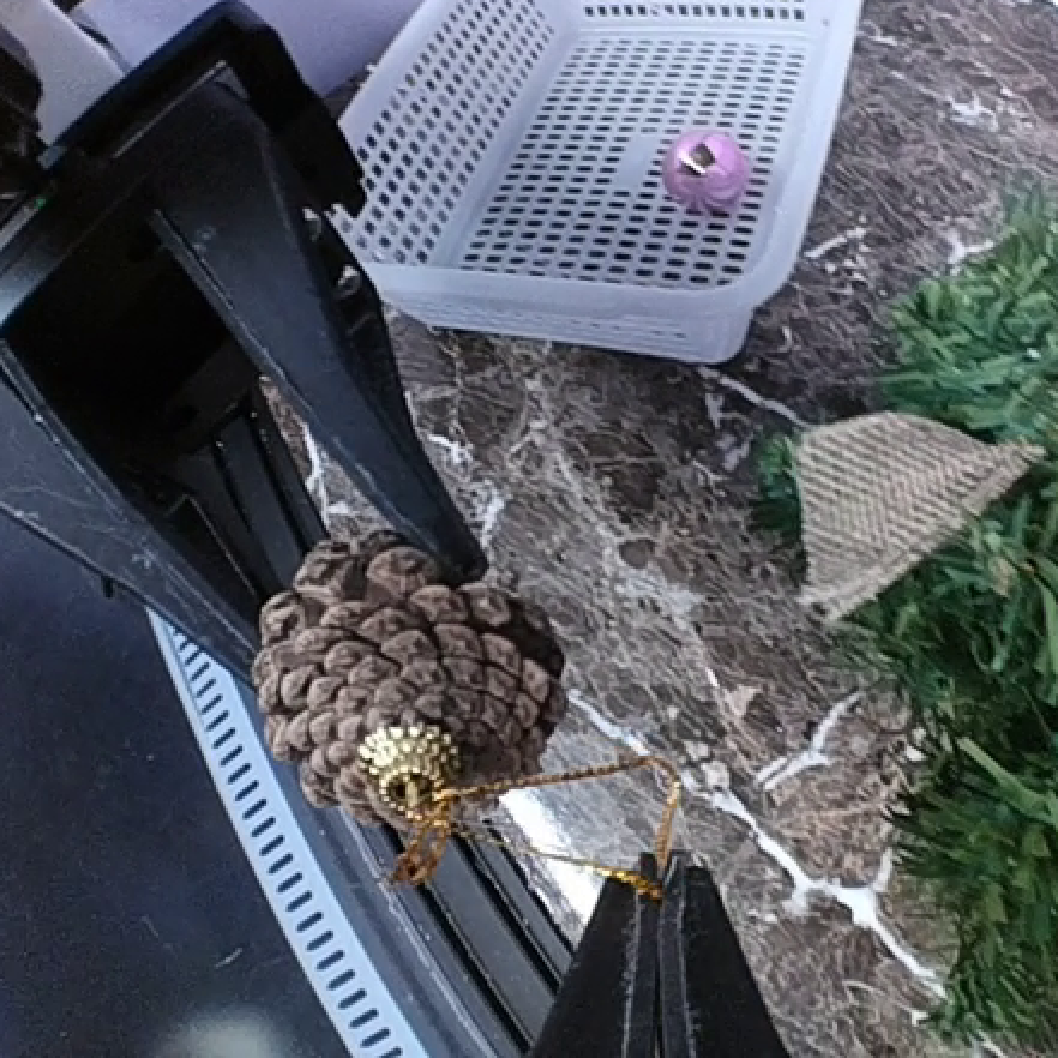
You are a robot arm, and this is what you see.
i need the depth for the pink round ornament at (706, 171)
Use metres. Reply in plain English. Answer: From the lens, the pink round ornament at (706, 171) is about 0.418 metres away.
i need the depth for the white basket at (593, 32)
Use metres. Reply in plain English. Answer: From the lens, the white basket at (593, 32) is about 0.545 metres away.
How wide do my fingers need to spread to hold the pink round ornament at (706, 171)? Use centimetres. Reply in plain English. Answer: The real width of the pink round ornament at (706, 171) is roughly 4.6 centimetres.
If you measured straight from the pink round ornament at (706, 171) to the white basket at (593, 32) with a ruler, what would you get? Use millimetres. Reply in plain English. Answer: The 3D distance between the pink round ornament at (706, 171) and the white basket at (593, 32) comes to 222 millimetres.
